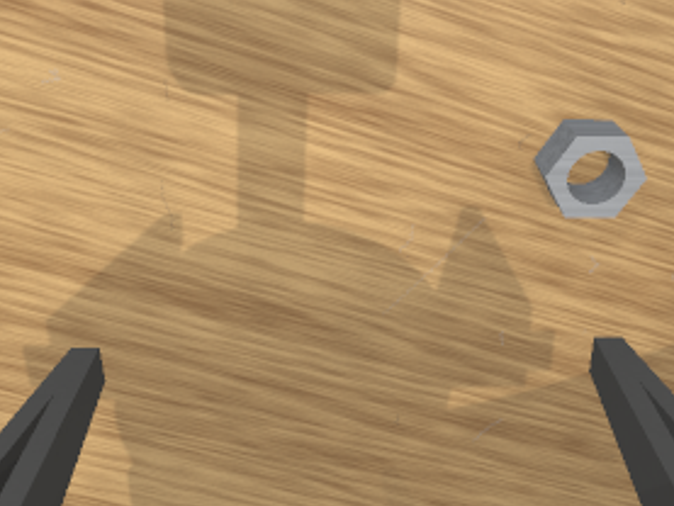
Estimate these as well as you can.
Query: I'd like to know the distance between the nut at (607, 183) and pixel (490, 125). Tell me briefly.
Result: From the nut at (607, 183) to pixel (490, 125) it is 0.029 m.
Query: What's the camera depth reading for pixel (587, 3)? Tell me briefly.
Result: Pixel (587, 3) appears at a camera distance of 0.156 m.
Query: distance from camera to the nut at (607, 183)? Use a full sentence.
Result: The range from the camera to the nut at (607, 183) is 0.172 m.
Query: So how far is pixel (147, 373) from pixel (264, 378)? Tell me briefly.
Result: Pixel (147, 373) and pixel (264, 378) are 0.029 m apart.
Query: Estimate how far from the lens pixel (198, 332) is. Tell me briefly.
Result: The z-distance from the camera to pixel (198, 332) is 0.195 m.
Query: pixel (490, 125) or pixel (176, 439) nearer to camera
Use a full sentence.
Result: Comparing how far pixel (490, 125) and pixel (176, 439) are from the camera, the nearer is pixel (490, 125).
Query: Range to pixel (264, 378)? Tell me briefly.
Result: The camera depth at pixel (264, 378) is 0.203 m.
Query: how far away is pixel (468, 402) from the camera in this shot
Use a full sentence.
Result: Seen from the camera, pixel (468, 402) lies at a depth of 0.208 m.
